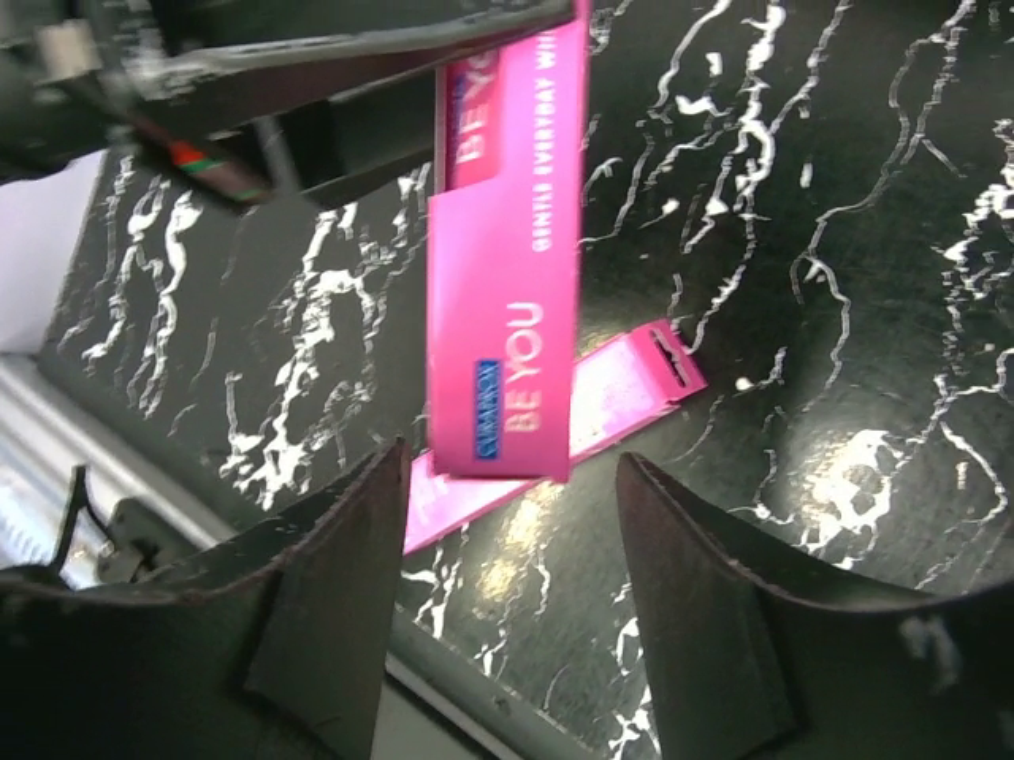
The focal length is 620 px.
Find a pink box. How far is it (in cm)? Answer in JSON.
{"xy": [504, 206], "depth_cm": 13.0}
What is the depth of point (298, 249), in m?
0.384
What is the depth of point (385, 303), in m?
0.358
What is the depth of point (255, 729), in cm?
6.8
